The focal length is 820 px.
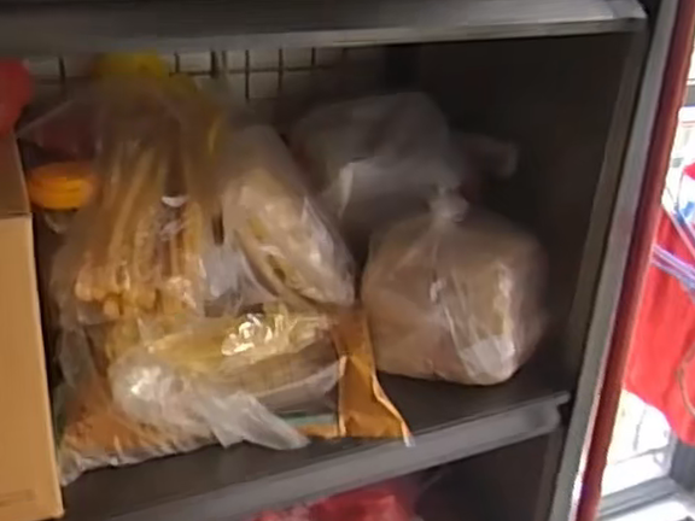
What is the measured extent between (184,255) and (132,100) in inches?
8.27

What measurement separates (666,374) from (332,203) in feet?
2.469

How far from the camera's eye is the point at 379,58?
3.608ft

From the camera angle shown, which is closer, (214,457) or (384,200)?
(214,457)

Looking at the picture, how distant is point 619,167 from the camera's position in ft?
2.630

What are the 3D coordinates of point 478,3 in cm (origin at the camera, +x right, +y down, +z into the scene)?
(10.4, -20.6, 65.3)

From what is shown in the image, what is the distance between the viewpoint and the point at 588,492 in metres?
0.915

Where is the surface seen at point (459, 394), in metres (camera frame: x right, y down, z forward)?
(0.129, 0.157, 0.967)

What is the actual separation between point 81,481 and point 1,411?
0.450 feet

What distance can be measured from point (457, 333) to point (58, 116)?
47.8 cm

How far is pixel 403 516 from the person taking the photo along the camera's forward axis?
109.3cm

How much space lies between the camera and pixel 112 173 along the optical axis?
0.838m

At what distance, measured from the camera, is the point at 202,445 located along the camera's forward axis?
0.779 m

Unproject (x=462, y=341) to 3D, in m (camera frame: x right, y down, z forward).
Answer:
(0.118, 0.084, 0.855)

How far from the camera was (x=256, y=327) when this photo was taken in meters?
0.773

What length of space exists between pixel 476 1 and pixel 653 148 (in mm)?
224

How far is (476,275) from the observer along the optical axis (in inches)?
33.52

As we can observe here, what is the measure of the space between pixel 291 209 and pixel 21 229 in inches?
12.28

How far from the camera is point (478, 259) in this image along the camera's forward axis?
0.870 m

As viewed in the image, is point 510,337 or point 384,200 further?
point 384,200
